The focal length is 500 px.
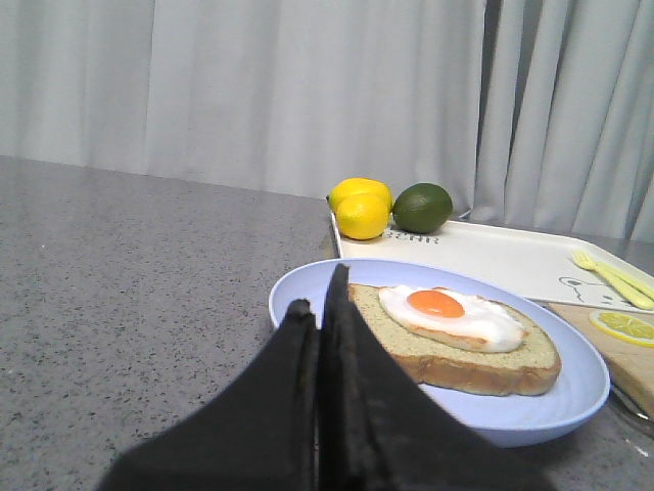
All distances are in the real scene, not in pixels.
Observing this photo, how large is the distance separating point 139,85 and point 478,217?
56.4cm

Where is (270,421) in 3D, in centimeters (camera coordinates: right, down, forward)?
(-0.8, 2.7, 6.7)

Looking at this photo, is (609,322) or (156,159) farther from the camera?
(156,159)

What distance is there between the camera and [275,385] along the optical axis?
0.260ft

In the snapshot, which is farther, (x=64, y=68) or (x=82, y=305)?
(x=64, y=68)

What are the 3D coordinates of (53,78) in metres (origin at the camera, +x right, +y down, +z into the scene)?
(-0.391, -0.206, 0.721)

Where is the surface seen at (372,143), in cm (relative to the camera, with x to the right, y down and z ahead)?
(7.0, -12.3, 78.1)

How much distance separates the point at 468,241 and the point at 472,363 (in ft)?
1.237

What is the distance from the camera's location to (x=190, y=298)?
394mm

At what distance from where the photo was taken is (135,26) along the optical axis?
70.4 centimetres

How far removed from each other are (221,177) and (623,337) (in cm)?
57.5

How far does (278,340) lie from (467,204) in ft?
2.483

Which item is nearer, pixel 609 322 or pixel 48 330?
pixel 48 330

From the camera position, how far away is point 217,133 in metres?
0.758

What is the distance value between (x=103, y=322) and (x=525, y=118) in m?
0.681

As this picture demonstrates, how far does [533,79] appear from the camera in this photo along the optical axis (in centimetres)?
76.8

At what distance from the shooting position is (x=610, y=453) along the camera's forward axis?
0.287 meters

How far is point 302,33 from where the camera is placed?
725 millimetres

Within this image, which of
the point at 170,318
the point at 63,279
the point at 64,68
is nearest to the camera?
the point at 170,318

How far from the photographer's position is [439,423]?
0.069m

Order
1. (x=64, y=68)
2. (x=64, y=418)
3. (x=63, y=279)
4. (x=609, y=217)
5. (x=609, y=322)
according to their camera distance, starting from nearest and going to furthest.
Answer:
1. (x=64, y=418)
2. (x=63, y=279)
3. (x=609, y=322)
4. (x=64, y=68)
5. (x=609, y=217)

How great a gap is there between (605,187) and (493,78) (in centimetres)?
27.0

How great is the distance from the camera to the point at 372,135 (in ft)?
2.549
